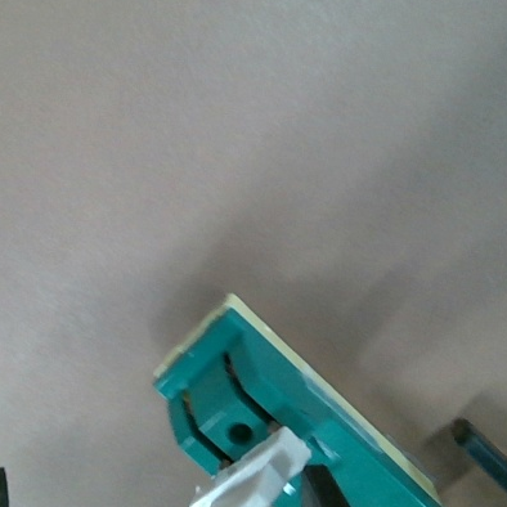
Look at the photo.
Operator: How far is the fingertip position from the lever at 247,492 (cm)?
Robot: around 3.4 cm
